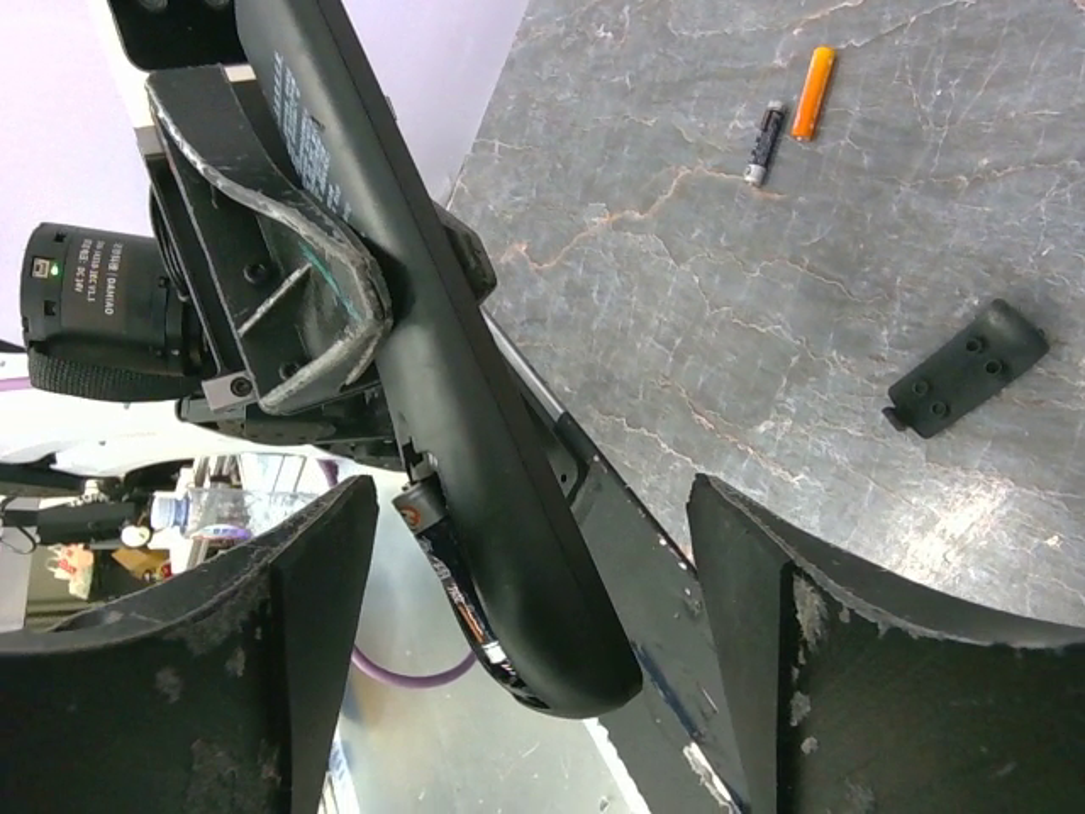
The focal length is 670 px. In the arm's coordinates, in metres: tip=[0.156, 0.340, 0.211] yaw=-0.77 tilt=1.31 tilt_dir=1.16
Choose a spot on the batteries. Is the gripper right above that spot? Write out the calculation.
Batteries: at (765, 141)
Going straight down, the gripper lands at: (529, 489)
Gap right in the image ≈ -0.045 m, ignoring height (the point only appears right of the landing spot because of the viewpoint)
Gap up in the image ≈ 0.199 m
Image right, in the arm's axes = (cos(yaw), sin(yaw)) = (cos(-0.77), sin(-0.77)) = (0.718, -0.696)
Image up, in the arm's axes = (-sin(yaw), cos(yaw)) = (0.696, 0.718)
Move = gap right * image right + gap up * image up = -0.045 * (0.718, -0.696) + 0.199 * (0.696, 0.718) = (0.106, 0.174) m
Goal = tip + move = (0.156, 0.340) + (0.106, 0.174) = (0.262, 0.514) m
Length of the move = sqrt(0.106^2 + 0.174^2) = 0.204 m
Lined up (within 0.02 m)? 0.204 >= 0.02, so no
